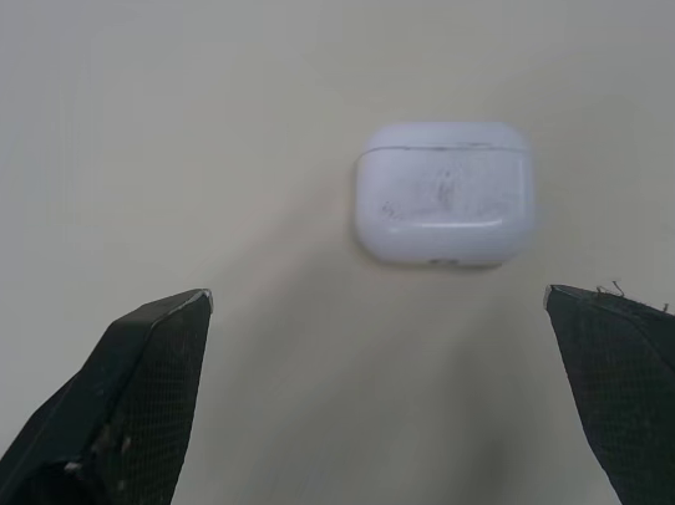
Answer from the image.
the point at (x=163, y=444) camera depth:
73 mm
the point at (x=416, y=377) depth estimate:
128 mm
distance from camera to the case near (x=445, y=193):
125 mm
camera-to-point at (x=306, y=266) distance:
145 mm
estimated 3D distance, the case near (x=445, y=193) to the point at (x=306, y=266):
46 mm
